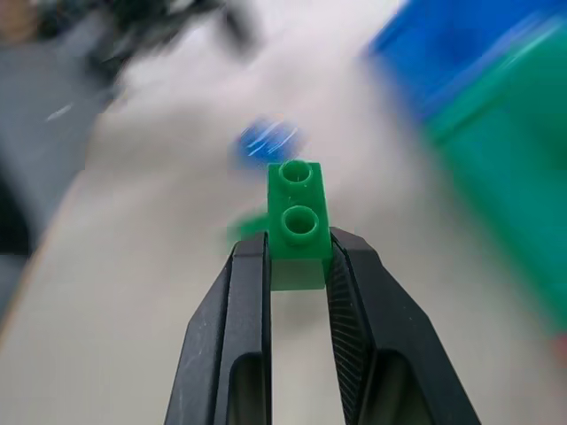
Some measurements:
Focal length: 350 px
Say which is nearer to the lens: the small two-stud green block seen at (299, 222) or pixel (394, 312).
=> Pixel (394, 312)
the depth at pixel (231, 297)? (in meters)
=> 0.067 m
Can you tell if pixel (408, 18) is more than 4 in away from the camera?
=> Yes
